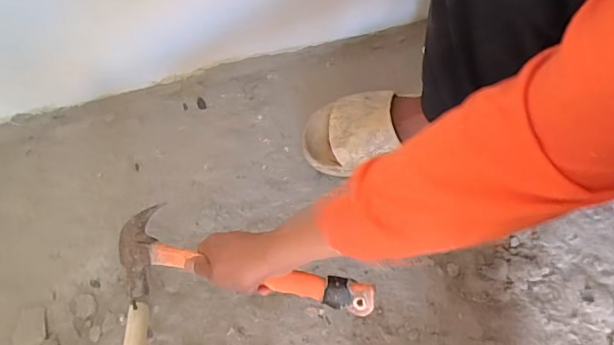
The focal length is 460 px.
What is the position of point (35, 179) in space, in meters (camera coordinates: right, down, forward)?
(-0.412, 0.010, 0.692)

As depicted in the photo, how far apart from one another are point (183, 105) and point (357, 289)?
42.1cm

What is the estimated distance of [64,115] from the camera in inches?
28.05

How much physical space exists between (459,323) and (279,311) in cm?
24.3

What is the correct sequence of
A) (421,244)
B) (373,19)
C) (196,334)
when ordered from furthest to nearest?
1. (373,19)
2. (196,334)
3. (421,244)

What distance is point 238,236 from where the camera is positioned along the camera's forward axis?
0.493 metres

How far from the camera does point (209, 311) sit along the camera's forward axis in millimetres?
624

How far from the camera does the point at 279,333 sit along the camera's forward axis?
0.610 metres

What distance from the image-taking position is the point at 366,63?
0.737 meters

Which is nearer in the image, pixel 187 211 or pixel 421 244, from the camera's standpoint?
pixel 421 244

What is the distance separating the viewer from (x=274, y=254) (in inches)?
17.49

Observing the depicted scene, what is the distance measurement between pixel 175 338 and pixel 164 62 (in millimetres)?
381

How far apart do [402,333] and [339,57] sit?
0.426 m

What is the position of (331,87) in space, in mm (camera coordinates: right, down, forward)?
(39, -136, 731)

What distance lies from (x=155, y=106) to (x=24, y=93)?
0.182 metres

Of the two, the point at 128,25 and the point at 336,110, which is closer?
the point at 128,25

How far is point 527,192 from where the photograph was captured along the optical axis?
0.307 m

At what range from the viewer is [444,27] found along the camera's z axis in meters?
0.434

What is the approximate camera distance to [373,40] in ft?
2.402

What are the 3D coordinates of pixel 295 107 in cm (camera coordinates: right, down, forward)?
(-1.9, -10.3, 71.6)

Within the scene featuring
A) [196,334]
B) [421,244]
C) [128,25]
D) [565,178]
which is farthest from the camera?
[196,334]

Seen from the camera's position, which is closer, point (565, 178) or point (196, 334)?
point (565, 178)

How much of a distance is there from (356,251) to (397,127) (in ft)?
0.837
